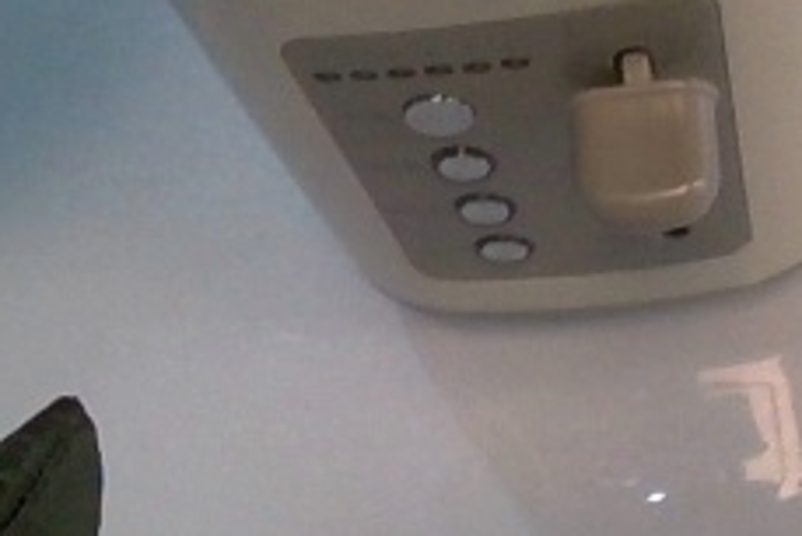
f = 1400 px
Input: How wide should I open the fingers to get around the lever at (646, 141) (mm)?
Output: Approx. 27 millimetres.
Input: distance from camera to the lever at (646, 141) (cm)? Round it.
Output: Approx. 26 centimetres.
